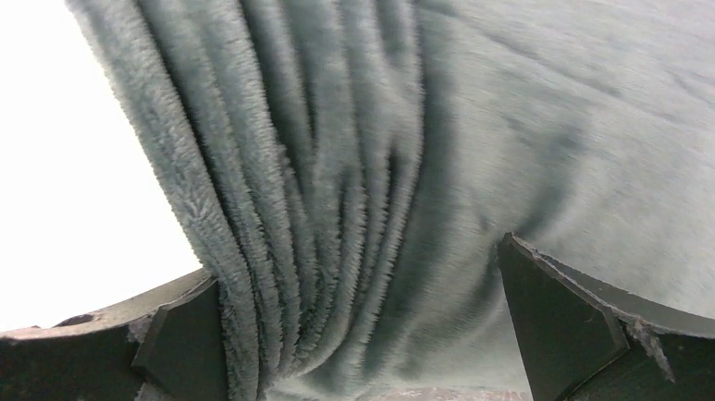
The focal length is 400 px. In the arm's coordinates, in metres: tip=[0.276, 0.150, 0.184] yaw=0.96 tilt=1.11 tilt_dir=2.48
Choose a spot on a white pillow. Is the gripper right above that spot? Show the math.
White pillow: pixel (74, 163)
Where the gripper would land: (385, 245)
Offset right in the image ≈ -0.134 m
Offset up in the image ≈ 0.038 m
Image right, in the arm's axes = (cos(yaw), sin(yaw)) = (cos(0.96), sin(0.96)) = (0.574, 0.819)
Image up, in the arm's axes = (-sin(yaw), cos(yaw)) = (-0.819, 0.574)
Move = offset right · image right + offset up · image up = -0.134 · (0.574, 0.819) + 0.038 · (-0.819, 0.574) = (-0.108, -0.088) m
Target = tip + move = (0.276, 0.150) + (-0.108, -0.088) = (0.168, 0.062) m
Distance to move = √((-0.108)² + (-0.088)²) = 0.139 m
Lined up (within 0.02 m)? 0.139 ≥ 0.02, so no
